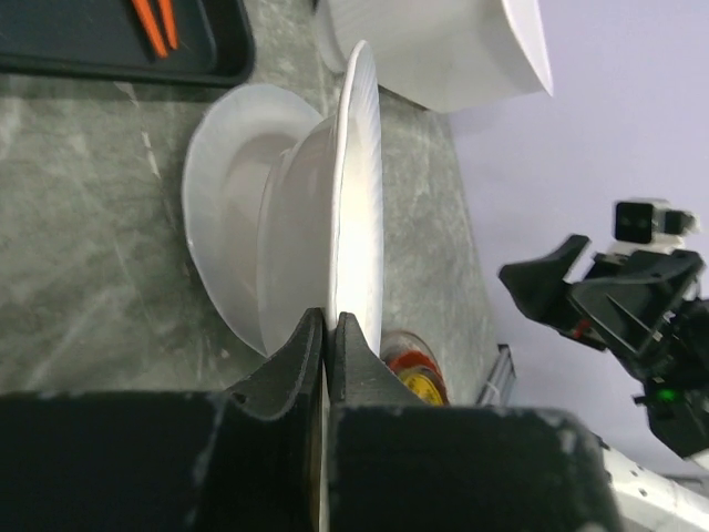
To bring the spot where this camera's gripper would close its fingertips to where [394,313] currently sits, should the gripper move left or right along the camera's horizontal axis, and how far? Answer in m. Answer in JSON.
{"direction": "right", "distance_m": 0.050}

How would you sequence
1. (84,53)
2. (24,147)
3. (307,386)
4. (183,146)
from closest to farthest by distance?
(307,386) → (24,147) → (84,53) → (183,146)

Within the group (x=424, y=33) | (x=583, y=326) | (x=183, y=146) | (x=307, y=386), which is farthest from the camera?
(x=583, y=326)

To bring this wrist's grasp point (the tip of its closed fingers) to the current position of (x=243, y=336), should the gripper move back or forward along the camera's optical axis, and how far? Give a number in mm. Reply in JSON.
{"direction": "forward", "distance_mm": 82}

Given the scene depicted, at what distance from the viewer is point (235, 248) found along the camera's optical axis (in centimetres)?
27.8

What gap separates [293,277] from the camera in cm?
17.2

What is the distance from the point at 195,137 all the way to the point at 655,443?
91.2cm

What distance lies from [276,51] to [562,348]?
0.710 m

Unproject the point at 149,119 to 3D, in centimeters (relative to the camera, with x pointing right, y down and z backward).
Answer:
(-11.4, -8.4, -24.1)

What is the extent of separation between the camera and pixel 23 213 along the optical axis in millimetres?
182

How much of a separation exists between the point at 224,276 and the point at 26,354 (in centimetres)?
9.5

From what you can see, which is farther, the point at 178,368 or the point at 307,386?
the point at 178,368

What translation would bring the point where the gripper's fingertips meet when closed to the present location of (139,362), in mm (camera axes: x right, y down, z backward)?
(-101, 29, -66)

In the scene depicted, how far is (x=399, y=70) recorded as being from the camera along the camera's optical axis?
428 millimetres

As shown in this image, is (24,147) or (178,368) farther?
(178,368)

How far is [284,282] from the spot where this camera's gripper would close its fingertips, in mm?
38

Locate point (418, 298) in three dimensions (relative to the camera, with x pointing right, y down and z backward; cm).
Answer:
(7.8, 3.6, -51.7)

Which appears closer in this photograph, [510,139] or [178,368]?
[178,368]

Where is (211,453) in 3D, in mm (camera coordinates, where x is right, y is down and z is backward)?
(-12, 15, -35)

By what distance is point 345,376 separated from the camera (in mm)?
88

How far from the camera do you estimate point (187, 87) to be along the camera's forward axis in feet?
0.876

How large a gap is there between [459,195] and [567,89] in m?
0.234

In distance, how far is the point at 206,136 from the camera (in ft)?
0.742

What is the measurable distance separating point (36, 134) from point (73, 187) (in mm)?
26

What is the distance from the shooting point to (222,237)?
0.842 feet

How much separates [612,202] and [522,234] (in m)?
0.147

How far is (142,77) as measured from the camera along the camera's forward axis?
0.224m
